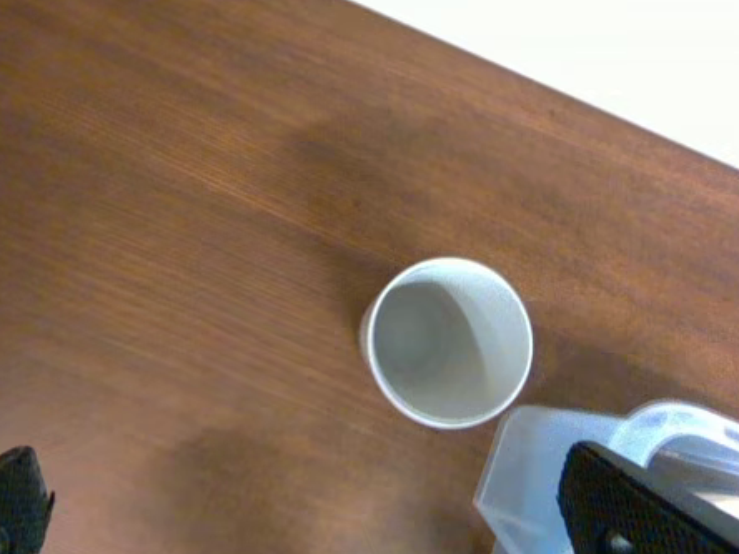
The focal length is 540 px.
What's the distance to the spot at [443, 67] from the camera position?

Approximately 14.0 in

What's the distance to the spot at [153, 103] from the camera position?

Approximately 12.5 in

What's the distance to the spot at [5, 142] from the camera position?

Approximately 11.8 in

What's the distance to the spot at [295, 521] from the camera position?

Approximately 12.4 in

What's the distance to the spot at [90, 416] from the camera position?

Approximately 11.7 in

